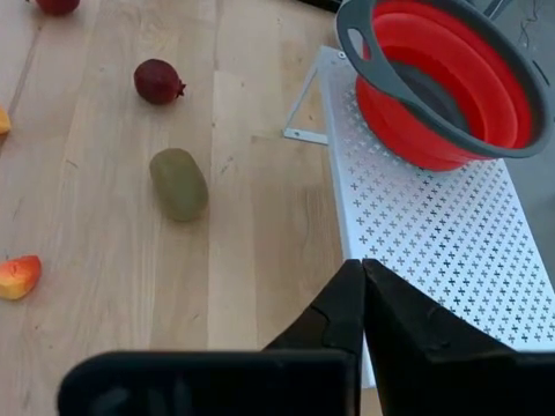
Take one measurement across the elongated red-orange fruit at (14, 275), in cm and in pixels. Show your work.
True span: about 2.9 cm
Edge pixels: (9, 260), (21, 296)
Span in pixels = sqrt((21 - 9)^2 + (296 - 260)^2) = 38 px
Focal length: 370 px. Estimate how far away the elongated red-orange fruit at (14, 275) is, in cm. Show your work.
Depth = focal length * true span / span in pixels = 370 * 2.9 / 38 = 28.2 cm
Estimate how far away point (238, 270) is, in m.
0.380
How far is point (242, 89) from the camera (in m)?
0.493
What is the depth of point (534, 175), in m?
2.200
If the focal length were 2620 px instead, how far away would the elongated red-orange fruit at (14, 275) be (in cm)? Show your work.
Depth = focal length * true span / span in pixels = 2620 * 2.9 / 38 = 199.9 cm
